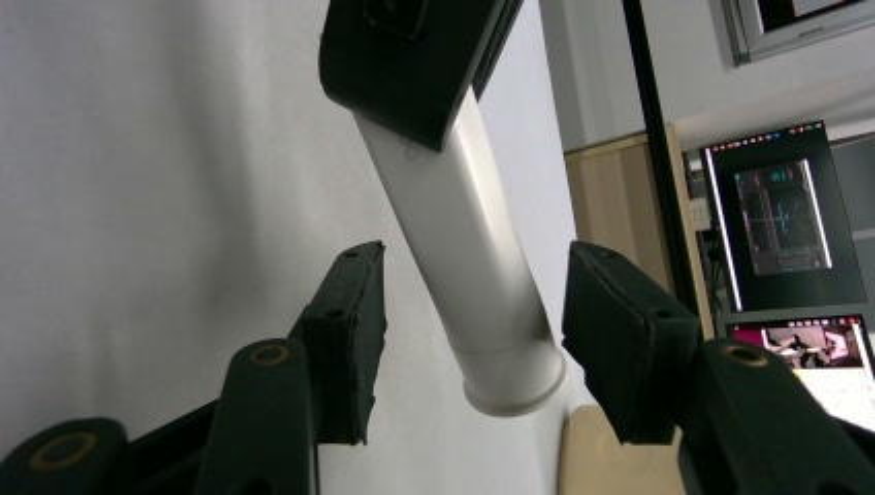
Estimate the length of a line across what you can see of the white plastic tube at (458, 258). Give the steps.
True span ~ 2.1 cm
Edge pixels: (421, 271), (517, 239)
Apparent span = sqrt((517 - 421)**2 + (271 - 239)**2) = 101 px
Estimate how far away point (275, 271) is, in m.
0.118
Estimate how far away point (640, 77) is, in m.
1.069
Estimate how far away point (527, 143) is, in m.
0.349
